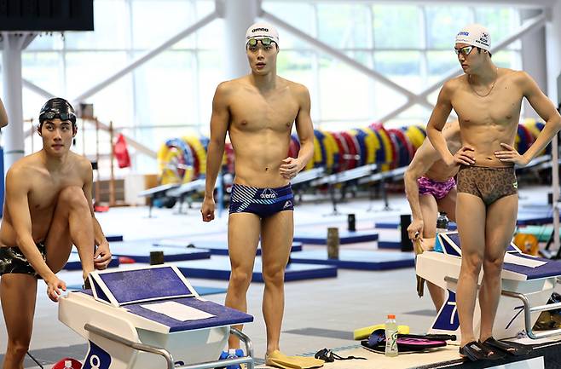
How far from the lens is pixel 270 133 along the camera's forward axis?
12148 millimetres

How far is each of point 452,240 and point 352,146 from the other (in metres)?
36.8

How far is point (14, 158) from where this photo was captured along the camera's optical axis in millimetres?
37719

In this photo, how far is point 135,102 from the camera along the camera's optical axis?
183 ft

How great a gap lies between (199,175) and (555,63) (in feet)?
45.5

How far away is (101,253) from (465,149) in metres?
2.35

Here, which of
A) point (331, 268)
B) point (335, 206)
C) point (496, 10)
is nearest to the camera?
point (331, 268)

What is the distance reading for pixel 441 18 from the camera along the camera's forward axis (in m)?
66.2

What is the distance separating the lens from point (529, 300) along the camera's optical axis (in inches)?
528

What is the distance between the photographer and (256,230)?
39.9 ft

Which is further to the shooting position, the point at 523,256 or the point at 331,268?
the point at 331,268

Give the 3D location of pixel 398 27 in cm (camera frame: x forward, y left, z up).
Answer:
(6475, -359, 477)

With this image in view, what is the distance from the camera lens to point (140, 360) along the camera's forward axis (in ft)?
32.2

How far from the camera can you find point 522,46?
67.4m

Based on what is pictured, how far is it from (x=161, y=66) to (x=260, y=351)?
42267 mm

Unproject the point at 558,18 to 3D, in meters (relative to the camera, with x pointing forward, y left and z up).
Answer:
(56.84, -7.44, 4.44)

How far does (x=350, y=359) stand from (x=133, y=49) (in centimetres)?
4325

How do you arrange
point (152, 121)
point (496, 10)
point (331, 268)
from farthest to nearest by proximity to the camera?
point (496, 10) → point (152, 121) → point (331, 268)

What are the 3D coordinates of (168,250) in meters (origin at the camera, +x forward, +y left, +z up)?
(27.80, 1.46, -0.86)

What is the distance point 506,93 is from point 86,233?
8.93 ft

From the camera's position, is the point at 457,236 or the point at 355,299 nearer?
the point at 457,236

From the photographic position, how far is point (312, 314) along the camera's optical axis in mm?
18797
